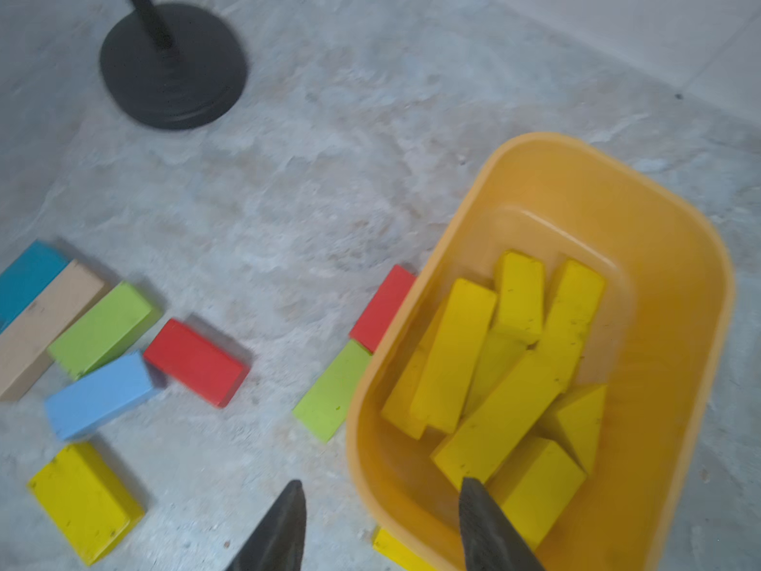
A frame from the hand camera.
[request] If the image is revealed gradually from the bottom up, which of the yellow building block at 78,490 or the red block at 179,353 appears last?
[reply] the red block
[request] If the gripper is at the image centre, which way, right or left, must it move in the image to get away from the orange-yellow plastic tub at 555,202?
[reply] left
